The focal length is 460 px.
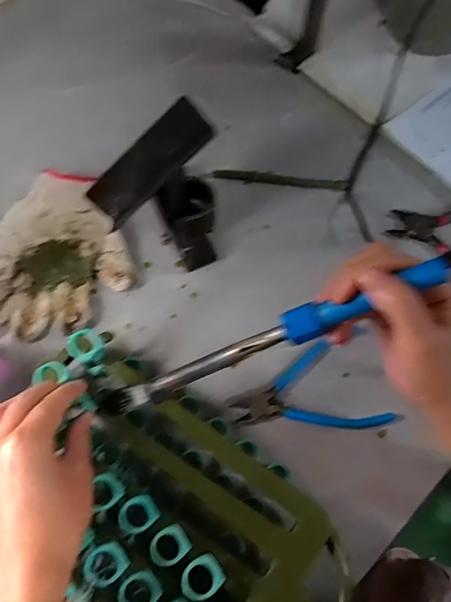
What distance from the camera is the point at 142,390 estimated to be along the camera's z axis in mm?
386

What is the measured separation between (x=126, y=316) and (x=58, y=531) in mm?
242

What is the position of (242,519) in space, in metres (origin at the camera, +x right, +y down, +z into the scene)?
(0.013, 0.175, 0.348)

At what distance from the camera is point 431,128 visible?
0.631 metres

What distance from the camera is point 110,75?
0.701 meters

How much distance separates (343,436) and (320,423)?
24 millimetres

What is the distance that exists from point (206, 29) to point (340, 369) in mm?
530

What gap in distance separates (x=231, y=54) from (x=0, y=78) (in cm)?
31.2

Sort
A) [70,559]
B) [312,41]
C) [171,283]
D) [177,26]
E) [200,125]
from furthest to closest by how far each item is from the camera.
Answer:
1. [177,26]
2. [312,41]
3. [171,283]
4. [200,125]
5. [70,559]

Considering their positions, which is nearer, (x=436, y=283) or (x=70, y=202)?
(x=436, y=283)

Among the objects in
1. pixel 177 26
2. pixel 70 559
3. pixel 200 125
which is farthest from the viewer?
pixel 177 26

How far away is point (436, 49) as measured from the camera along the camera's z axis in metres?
0.623

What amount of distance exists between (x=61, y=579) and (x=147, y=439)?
0.130m

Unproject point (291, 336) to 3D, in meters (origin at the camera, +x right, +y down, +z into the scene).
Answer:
(0.046, 0.026, 0.318)

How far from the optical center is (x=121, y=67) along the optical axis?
702mm

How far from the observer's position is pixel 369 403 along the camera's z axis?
1.449ft

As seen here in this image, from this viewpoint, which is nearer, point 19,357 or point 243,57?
point 19,357

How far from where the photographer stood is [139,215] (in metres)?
0.527

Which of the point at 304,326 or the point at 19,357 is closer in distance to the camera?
the point at 304,326

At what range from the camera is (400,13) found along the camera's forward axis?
62.1 cm

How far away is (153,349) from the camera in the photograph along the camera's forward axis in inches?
18.47

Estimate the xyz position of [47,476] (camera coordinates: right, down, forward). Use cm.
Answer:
(-11.5, 11.5, 29.1)

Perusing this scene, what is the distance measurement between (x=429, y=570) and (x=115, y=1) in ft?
2.770
